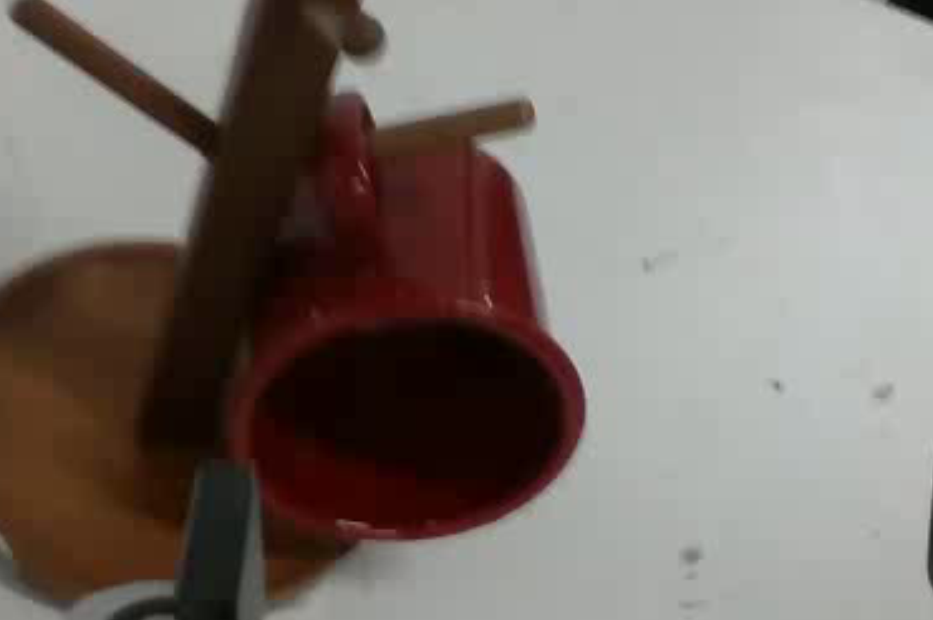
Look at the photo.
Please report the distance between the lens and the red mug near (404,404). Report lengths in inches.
18.8in
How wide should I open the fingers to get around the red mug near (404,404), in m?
0.091m
